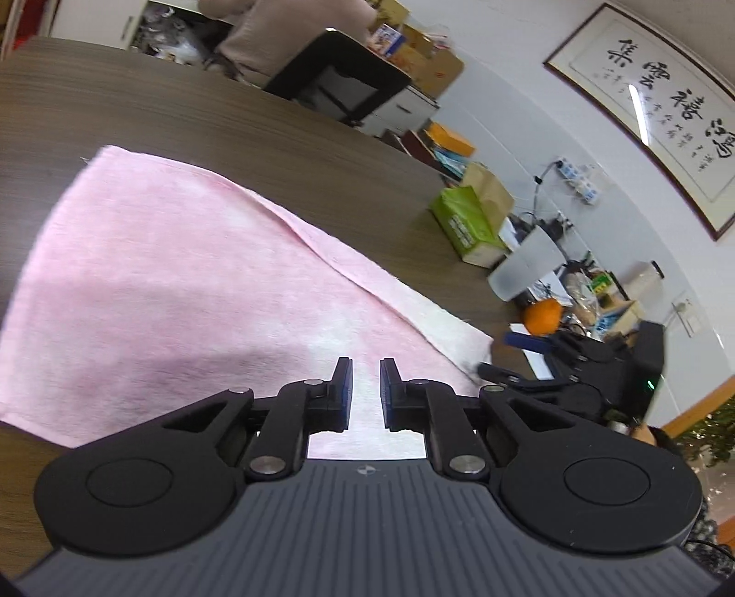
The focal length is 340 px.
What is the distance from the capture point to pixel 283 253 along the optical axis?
304 millimetres

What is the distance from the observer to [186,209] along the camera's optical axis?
0.259m

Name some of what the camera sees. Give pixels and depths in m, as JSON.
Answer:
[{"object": "towel", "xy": [175, 285], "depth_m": 0.212}, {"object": "orange", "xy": [542, 317], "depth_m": 0.567}]

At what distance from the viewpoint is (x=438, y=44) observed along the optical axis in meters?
1.654

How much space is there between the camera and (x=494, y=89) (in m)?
1.632

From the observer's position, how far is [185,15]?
97.7 centimetres

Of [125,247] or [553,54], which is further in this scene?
[553,54]

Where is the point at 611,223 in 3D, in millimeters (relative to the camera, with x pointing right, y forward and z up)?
(1029, 1183, 248)

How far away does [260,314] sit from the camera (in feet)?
0.807

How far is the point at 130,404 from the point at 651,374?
1.174ft

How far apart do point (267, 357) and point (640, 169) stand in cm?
160.9

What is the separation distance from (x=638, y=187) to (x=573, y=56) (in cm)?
79.4

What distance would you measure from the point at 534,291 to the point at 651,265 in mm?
829

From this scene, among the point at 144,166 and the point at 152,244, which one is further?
the point at 144,166

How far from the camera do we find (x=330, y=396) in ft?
0.324

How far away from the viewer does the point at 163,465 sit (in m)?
0.051

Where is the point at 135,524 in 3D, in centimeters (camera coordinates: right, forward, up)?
(-3.8, 3.5, -3.9)
